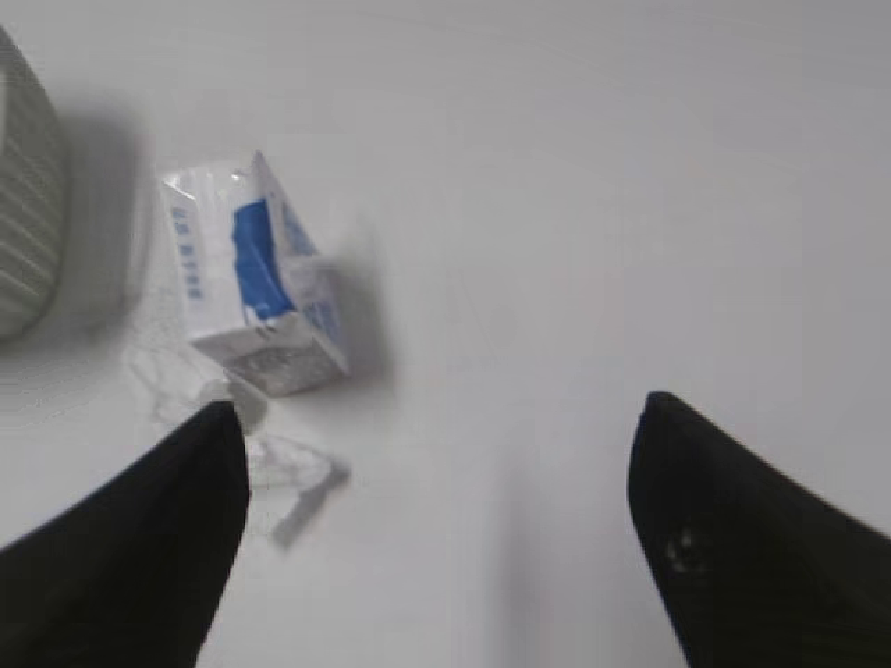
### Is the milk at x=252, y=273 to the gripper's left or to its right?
left

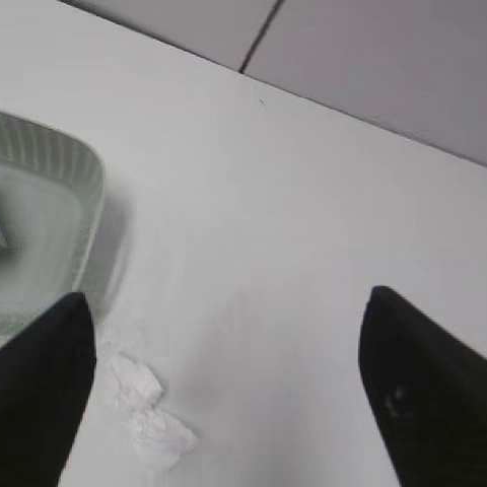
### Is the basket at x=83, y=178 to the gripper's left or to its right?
left

